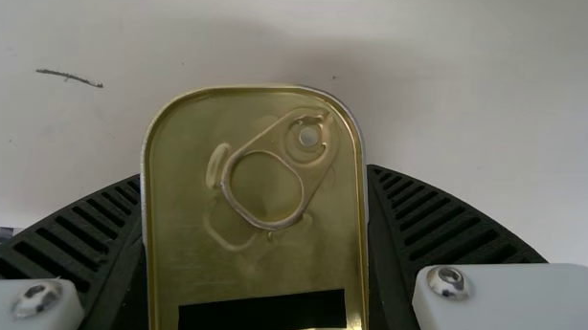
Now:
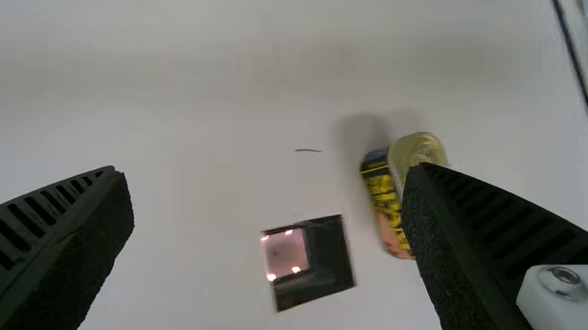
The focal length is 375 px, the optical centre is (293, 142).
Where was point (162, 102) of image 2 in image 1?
out of view
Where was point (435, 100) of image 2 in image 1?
[475, 42]
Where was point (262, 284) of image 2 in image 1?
out of view
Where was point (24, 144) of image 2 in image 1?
out of view
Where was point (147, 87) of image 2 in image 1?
out of view
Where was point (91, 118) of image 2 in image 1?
out of view
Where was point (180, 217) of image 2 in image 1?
out of view
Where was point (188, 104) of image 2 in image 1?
out of view
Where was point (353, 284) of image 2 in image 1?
out of view
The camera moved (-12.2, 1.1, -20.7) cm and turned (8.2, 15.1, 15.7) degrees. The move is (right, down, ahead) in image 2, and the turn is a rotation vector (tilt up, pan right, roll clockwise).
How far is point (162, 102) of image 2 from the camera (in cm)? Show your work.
In image 1: out of view, so can't triangulate
Estimated depth ≈ 27.4 cm
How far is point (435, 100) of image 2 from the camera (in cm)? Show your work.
In image 1: (475, 42)
Lens distortion: small
With the camera's turn undone = (475, 42) rotated by (-8.2, -15.1, -15.7) degrees = (339, 75)
Disparity in x = 339 − 435 = -96 px
Pixels from centre = 339 − 293 = 46 px
Depth = (focal length × move right − pixels from centre × move ahead) ÷ disparity = (375 × (-12.2) − 46 × (-20.7)) ÷ (-96) = (-4575 − (-952.2)) ÷ (-96) = -3622.8 ÷ (-96) = 37.7 cm
